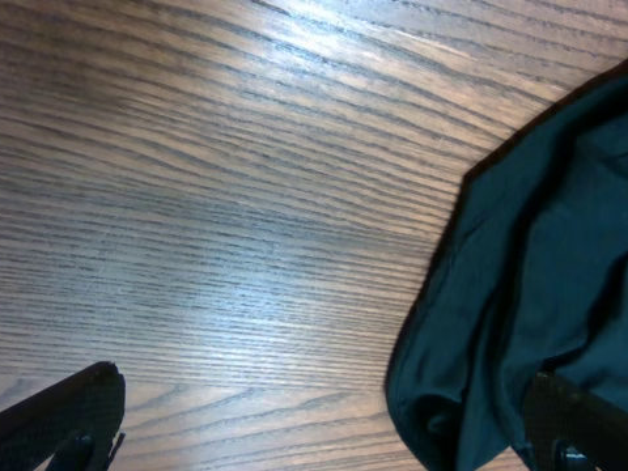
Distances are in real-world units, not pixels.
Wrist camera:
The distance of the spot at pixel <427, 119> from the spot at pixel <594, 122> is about 0.07 meters.
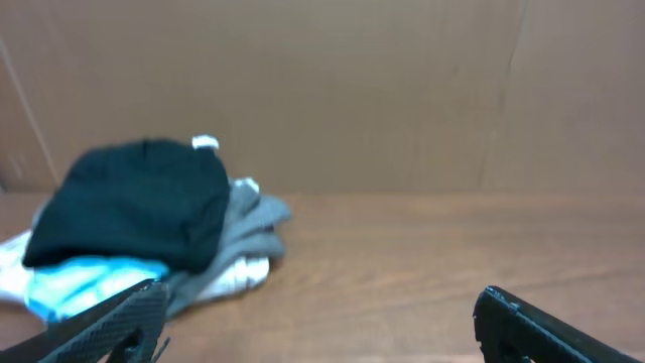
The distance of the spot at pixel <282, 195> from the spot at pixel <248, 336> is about 0.32 meters.
